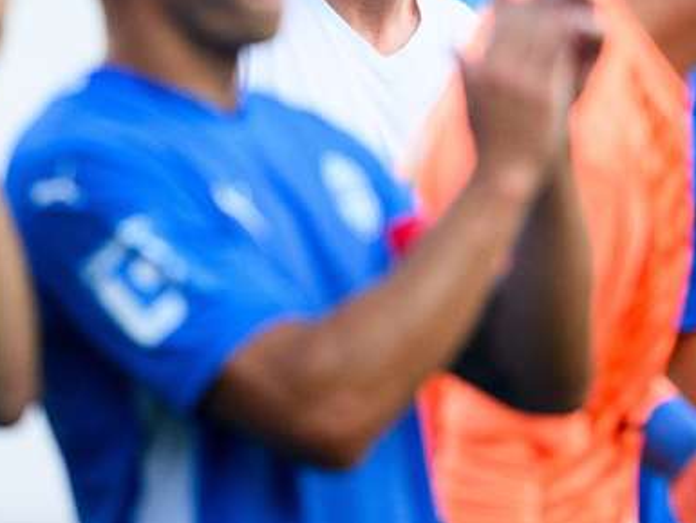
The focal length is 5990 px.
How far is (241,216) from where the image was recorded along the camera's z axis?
22.8 ft

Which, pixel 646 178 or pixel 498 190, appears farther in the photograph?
pixel 646 178

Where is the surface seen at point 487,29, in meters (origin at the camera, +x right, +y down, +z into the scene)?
(0.16, -0.26, 6.76)

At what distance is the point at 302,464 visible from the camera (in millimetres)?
6810

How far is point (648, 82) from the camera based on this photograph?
319 inches

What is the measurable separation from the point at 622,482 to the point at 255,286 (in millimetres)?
1706

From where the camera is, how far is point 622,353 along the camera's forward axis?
8.08m

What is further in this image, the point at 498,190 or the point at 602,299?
the point at 602,299

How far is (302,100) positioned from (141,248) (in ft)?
10.6

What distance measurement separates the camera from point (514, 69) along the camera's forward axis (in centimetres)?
659

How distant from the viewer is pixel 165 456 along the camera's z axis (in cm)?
686

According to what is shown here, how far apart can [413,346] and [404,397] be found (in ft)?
0.34

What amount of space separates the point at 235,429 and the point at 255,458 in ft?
0.25

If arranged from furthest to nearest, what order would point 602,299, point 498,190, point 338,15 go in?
point 338,15, point 602,299, point 498,190

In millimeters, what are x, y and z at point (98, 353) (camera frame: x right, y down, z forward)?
(-292, 108, 7011)

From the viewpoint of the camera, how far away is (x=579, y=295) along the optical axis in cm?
719

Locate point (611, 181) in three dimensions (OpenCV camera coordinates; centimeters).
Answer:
(35, -11, 794)

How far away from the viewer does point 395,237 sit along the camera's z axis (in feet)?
24.3

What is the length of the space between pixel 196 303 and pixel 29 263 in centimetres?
39

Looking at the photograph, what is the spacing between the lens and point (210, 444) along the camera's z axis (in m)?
6.89

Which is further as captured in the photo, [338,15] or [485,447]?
[338,15]

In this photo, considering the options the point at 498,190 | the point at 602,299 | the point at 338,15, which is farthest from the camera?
the point at 338,15

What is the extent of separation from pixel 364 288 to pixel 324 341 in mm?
404
